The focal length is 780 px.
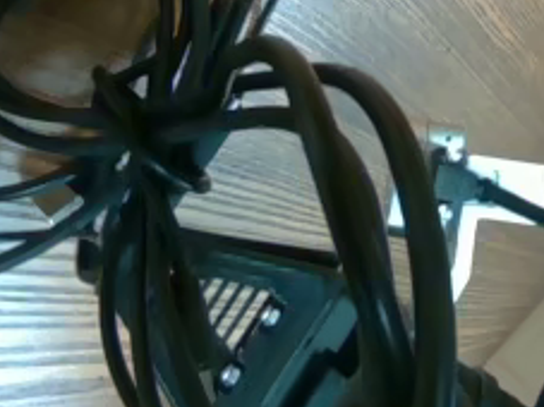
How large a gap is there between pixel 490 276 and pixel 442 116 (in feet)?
1.116

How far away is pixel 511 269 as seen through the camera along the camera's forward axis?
0.765 meters

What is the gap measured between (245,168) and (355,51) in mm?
73

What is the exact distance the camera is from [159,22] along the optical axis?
259 millimetres

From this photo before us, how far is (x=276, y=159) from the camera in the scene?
1.217 ft

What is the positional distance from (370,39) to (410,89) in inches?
2.39

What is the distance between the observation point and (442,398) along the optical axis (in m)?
0.077

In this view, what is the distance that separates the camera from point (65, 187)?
0.289 meters

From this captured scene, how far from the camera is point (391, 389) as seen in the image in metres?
0.080

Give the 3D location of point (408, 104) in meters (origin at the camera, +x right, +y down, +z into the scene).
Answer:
(0.073, -0.053, 0.408)

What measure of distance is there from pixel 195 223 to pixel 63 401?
0.367 ft

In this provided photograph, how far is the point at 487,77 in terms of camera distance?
0.445 m

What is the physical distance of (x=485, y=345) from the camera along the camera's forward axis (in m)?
0.925

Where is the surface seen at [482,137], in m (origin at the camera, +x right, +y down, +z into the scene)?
(0.140, -0.043, 0.500)

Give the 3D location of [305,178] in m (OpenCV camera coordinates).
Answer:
(0.018, -0.013, 0.399)

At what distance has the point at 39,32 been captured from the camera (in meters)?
0.245
